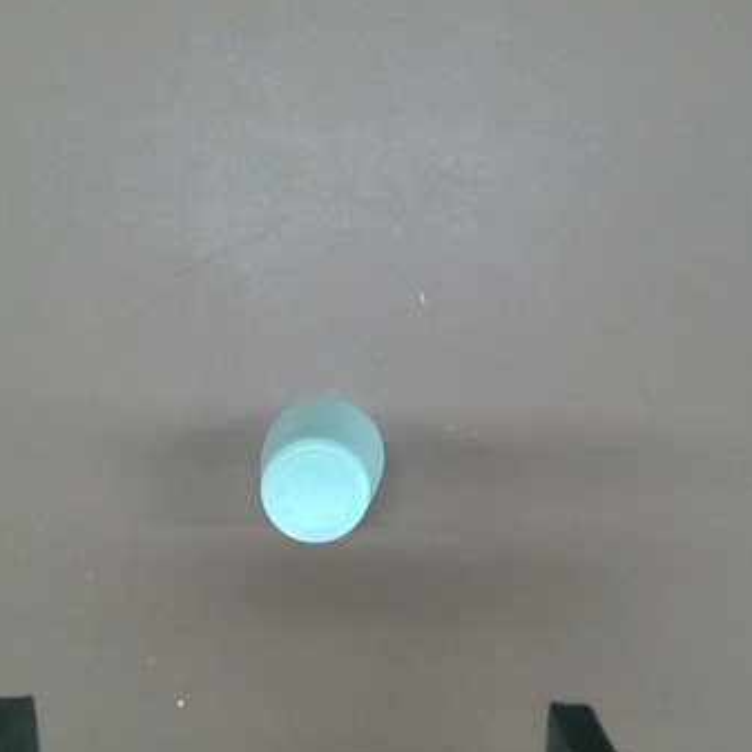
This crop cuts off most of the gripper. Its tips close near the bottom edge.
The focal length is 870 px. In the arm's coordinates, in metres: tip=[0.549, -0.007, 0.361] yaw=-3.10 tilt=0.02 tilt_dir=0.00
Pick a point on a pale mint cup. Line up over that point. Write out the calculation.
Pale mint cup: pixel (320, 476)
Where the gripper would land: (340, 463)
Gap right in the picture ≈ -0.010 m
Gap up in the picture ≈ -0.007 m
Picture right, in the arm's axes = (cos(yaw), sin(yaw)) = (cos(-3.10), sin(-3.10)) = (-0.999, -0.042)
Picture up, in the arm's axes = (-sin(yaw), cos(yaw)) = (0.042, -0.999)
Move = gap right × picture right + gap up × picture up = -0.010 × (-0.999, -0.042) + (-0.007) × (0.042, -0.999) = (0.010, 0.007) m
Target = tip + move = (0.549, -0.007) + (0.010, 0.007) = (0.559, 0.000) m
Length of the move = √(0.010² + 0.007²) = 0.012 m
Lined up already (within 0.02 m)? 0.012 < 0.02, so yes
